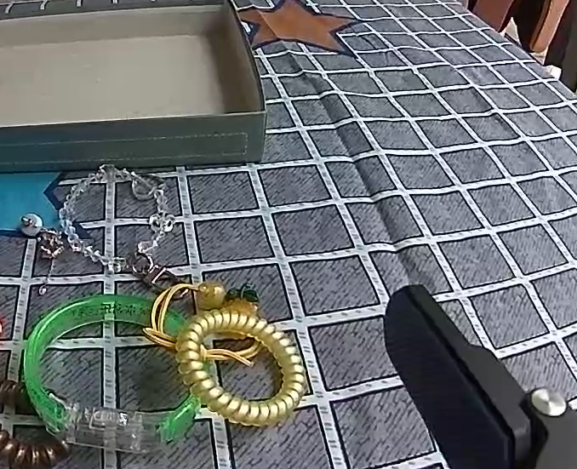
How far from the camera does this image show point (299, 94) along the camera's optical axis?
39.1 cm

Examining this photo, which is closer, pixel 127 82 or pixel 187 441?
pixel 187 441

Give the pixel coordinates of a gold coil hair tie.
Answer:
(240,364)

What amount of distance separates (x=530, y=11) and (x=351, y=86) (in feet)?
2.547

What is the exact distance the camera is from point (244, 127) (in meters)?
0.303

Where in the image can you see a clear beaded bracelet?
(117, 217)

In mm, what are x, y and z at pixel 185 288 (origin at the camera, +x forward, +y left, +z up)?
(238, 46, -25)

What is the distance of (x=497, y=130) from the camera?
1.232ft

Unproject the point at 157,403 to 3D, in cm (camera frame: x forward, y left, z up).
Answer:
(20.3, 5.0, -7.0)

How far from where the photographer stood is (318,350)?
0.232 m

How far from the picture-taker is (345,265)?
0.874ft

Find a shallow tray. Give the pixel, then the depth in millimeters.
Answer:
[55,147], 286 millimeters

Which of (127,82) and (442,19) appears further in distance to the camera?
(442,19)

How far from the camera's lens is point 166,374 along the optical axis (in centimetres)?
21.3

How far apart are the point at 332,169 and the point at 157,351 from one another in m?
0.161

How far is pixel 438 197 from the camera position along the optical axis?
1.030 ft

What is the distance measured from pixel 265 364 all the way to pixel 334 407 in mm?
35

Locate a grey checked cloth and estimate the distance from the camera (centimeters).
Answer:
(431, 157), 34.4 centimeters

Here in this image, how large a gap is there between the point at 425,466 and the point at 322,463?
0.042 metres

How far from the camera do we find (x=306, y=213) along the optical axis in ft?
0.968

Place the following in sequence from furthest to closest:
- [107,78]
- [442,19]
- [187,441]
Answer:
[442,19] > [107,78] > [187,441]

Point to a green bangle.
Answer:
(108, 373)
